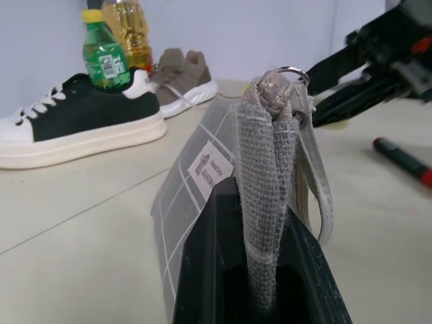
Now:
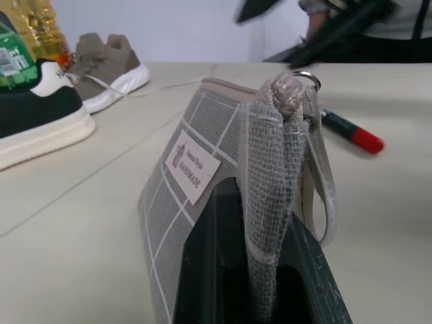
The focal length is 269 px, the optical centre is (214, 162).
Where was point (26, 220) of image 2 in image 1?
[105, 201]
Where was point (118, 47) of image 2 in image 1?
[195, 62]
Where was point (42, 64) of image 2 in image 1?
[135, 71]
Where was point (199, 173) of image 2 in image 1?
hidden
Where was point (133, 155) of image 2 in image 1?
hidden
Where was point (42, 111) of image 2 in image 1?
[128, 111]
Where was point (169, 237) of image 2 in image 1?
hidden
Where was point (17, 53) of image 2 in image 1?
[119, 60]
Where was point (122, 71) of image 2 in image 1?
[195, 84]
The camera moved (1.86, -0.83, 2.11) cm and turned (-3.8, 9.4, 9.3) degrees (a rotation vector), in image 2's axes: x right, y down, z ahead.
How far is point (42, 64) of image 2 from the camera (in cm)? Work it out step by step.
Match in image 1: (135, 71)
Lens distortion: small
Corrected for the turn = (135, 71) rotated by (3.8, -9.4, -9.3) degrees = (65, 63)
Disparity in x = 65 - 42 = 23 px
Pixels from centre = 65 - 214 = -149 px
Depth = (focal length * move right - pixels from centre * move ahead) / disparity = (269 * 1.86 - (-149) * 2.11) / 23 = (500.34 - (-314.39)) / 23 = 814.73 / 23 = 35.4 cm
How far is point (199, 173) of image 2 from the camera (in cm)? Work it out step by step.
Match in image 1: hidden, so can't triangulate
Depth by eye ~ 13.9 cm
